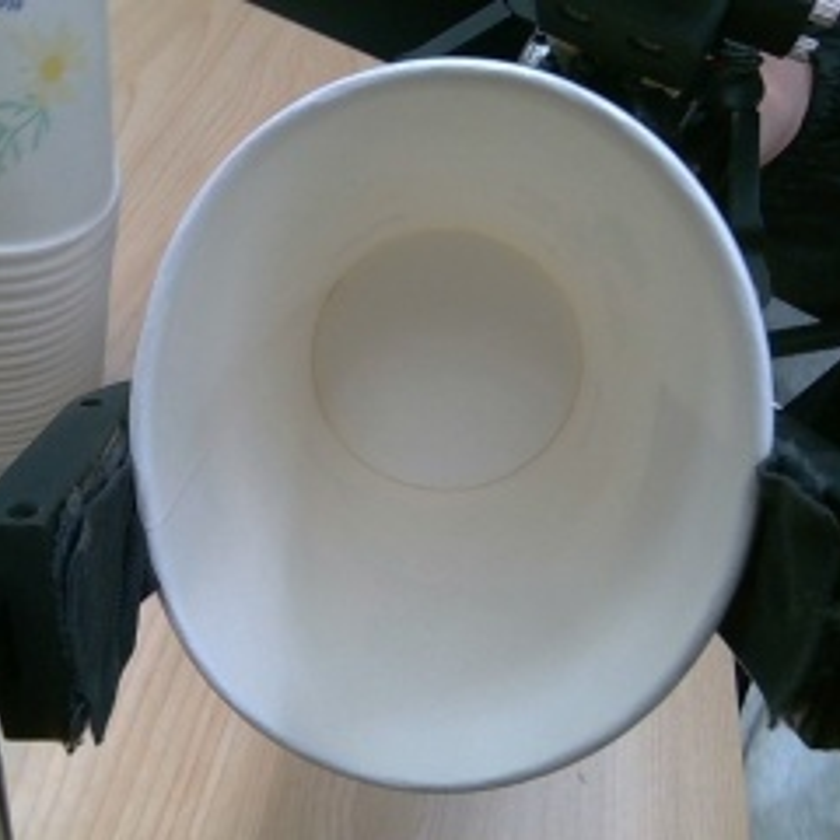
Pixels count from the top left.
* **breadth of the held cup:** 0.070m.
